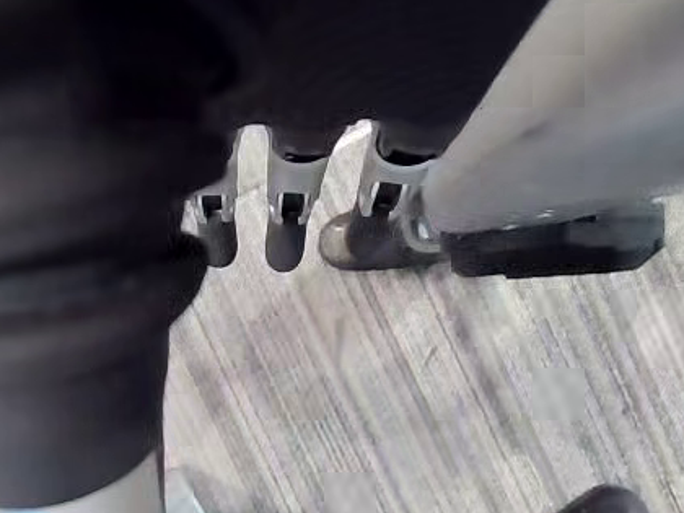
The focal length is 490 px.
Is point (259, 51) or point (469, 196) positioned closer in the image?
point (259, 51)

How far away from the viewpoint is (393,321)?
56.2cm

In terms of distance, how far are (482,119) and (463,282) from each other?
1.227 ft

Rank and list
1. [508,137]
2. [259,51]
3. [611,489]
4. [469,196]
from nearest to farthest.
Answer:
[259,51]
[508,137]
[469,196]
[611,489]

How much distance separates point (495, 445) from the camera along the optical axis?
22.12 inches

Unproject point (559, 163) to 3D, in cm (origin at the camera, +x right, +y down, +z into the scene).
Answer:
(7.0, -3.0, 18.2)

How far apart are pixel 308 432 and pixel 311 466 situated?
0.04m

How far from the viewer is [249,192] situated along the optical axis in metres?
0.56

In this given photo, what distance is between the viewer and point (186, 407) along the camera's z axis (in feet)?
1.83

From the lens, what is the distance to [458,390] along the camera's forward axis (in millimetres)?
562

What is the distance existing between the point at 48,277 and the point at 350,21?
5.3 cm

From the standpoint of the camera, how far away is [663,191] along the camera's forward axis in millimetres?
174

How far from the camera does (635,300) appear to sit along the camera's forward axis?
0.57 metres

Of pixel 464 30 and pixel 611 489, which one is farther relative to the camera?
pixel 611 489

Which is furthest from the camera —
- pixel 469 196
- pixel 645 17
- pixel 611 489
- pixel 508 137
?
pixel 611 489

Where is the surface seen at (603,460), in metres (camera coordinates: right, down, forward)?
(0.278, 0.221, 0.564)

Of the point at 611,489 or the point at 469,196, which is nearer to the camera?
the point at 469,196

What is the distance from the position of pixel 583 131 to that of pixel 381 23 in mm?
106

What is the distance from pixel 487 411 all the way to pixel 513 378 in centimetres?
4.5

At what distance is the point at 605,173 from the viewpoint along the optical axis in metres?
0.17

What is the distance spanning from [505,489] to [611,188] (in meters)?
0.48

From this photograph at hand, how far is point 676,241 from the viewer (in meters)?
0.57

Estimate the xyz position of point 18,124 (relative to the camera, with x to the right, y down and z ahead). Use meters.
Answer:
(-0.027, -0.011, 0.039)
